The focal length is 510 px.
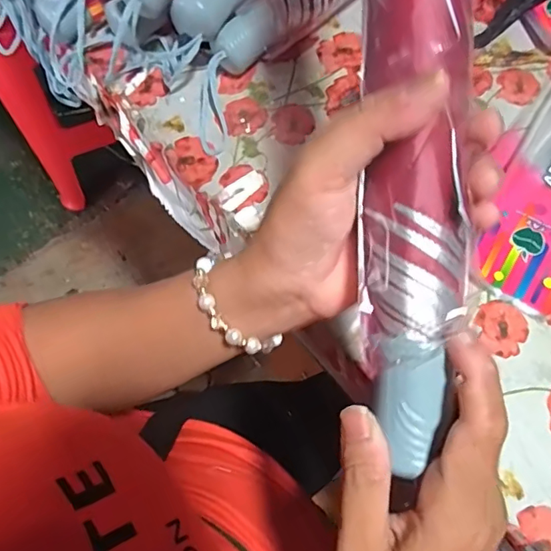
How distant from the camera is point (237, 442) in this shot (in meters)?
0.386

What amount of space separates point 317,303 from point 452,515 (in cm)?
10.3

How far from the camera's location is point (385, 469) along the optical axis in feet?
0.647

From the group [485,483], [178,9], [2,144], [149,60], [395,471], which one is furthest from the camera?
[2,144]

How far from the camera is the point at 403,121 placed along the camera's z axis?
18.8 centimetres

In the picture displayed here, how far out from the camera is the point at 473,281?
1.174ft

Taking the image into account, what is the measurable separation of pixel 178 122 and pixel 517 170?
0.901 feet

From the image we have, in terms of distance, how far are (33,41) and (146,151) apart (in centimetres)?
14.5

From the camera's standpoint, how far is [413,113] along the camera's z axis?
185 mm

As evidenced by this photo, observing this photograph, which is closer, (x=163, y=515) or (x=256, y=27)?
(x=163, y=515)

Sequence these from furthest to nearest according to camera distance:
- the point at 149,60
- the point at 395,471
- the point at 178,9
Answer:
the point at 149,60 → the point at 178,9 → the point at 395,471

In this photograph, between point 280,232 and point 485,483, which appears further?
point 280,232

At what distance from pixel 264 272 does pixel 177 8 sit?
270mm

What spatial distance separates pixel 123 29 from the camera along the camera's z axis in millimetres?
409

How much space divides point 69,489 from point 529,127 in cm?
40.4

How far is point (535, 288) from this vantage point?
35.3 centimetres

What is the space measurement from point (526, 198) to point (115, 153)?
41.53 inches

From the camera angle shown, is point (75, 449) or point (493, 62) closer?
point (75, 449)

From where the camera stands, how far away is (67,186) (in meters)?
1.245

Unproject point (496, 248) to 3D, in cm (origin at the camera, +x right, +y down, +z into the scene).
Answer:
(16.3, -2.0, 36.5)

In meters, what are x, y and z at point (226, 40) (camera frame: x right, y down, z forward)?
(-0.038, -0.189, 0.418)

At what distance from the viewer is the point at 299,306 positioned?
0.236 m

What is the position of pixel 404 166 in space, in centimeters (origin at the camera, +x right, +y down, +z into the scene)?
(5.2, -4.4, 20.3)
